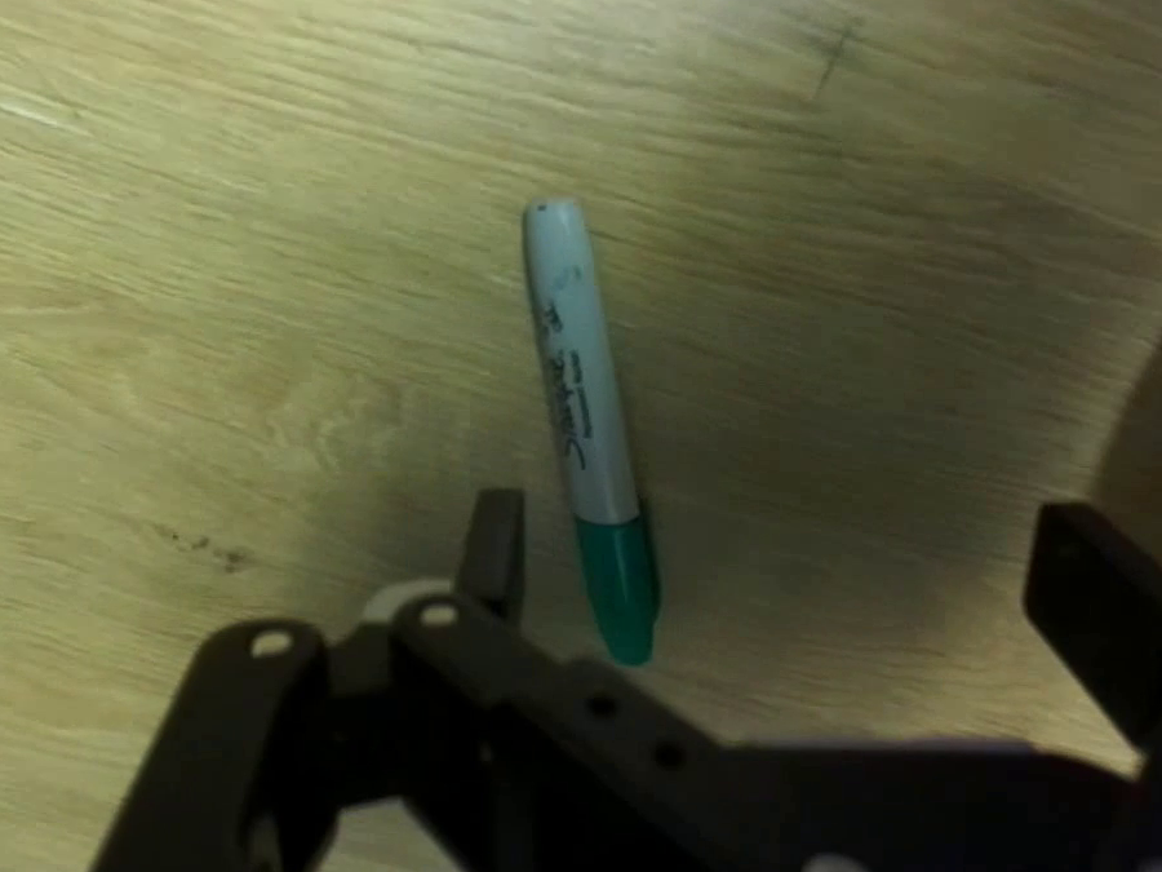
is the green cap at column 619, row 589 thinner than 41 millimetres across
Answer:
Yes.
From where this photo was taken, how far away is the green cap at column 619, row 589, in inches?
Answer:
11 inches.
